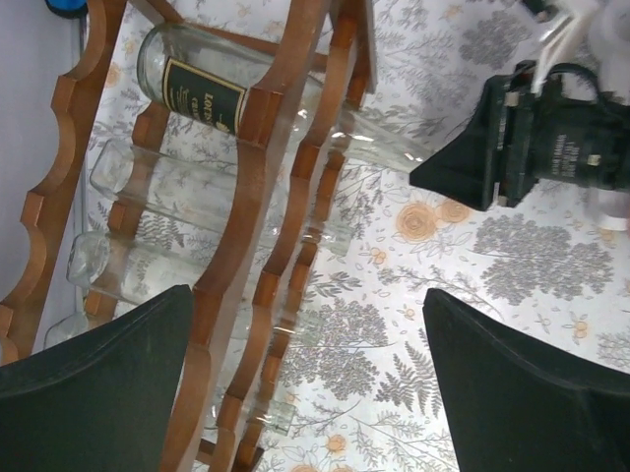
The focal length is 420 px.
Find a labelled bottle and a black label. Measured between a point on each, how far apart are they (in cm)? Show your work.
Labelled bottle: at (199, 71), depth ≈ 38.5 cm
Black label: at (202, 97), depth ≈ 38.8 cm
Gap in the image plane ≈ 2.3 cm
Depth gap = 38.8 - 38.5 = 0.3 cm
Total distance = √(gap in the image plane² + depth gap²) = √(2.3² + 0.3²) = 2.3 cm
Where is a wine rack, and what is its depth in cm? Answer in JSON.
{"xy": [346, 64], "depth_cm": 30.6}
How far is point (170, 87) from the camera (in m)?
0.392
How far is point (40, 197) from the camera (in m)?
0.339
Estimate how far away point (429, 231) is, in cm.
43.3
